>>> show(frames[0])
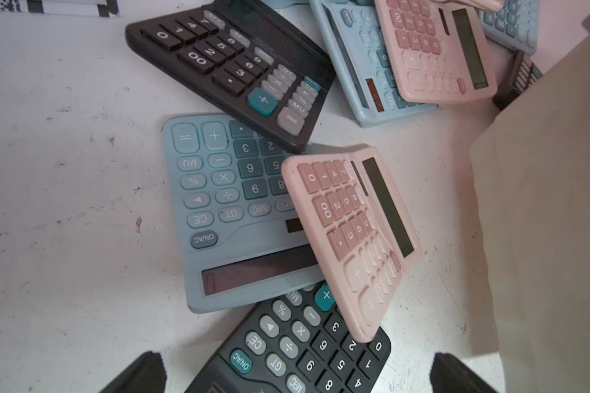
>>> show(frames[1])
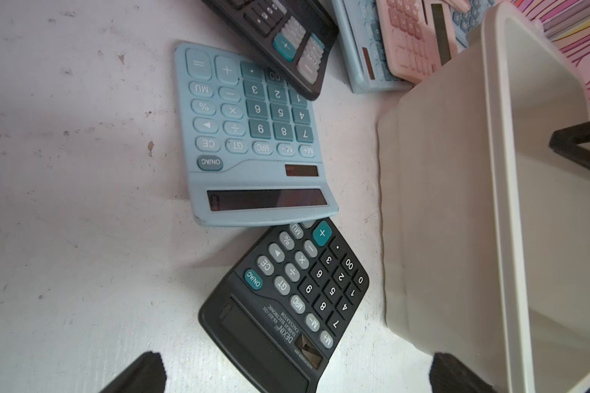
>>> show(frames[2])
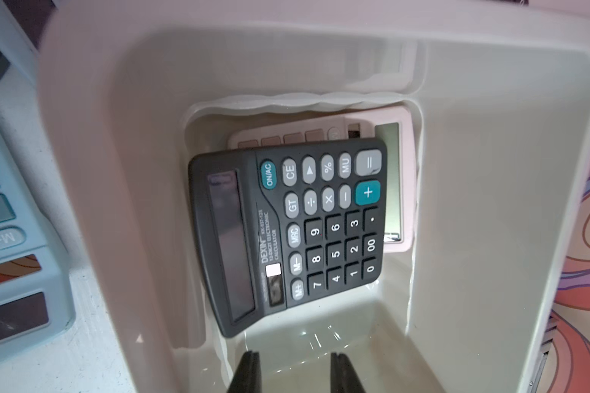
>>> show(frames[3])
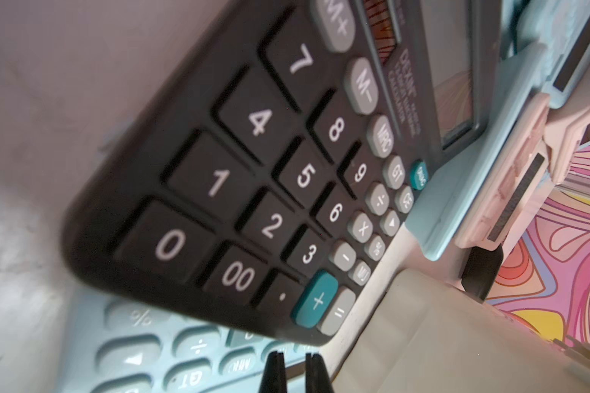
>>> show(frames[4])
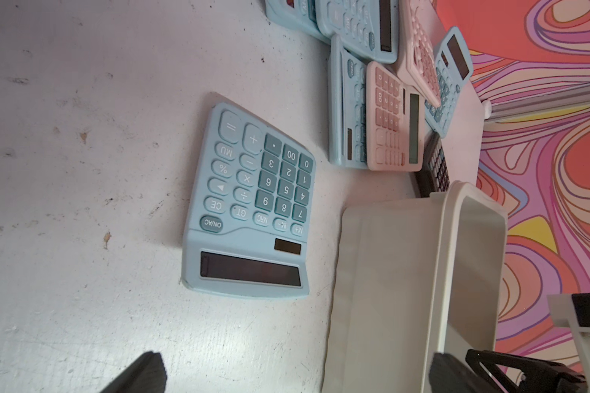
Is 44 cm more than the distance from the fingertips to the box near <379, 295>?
Yes.
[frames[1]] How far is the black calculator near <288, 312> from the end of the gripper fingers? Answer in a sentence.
That's about 12.1 cm.
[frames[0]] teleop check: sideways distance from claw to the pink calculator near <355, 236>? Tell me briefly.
Estimate: 3.2 cm right.
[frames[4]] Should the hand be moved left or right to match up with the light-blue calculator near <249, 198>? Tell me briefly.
left
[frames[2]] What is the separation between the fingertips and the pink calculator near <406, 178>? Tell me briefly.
Estimated at 17.8 cm.
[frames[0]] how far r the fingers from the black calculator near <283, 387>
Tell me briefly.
About 11.0 cm.
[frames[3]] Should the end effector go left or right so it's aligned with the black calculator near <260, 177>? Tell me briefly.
Hmm, left.
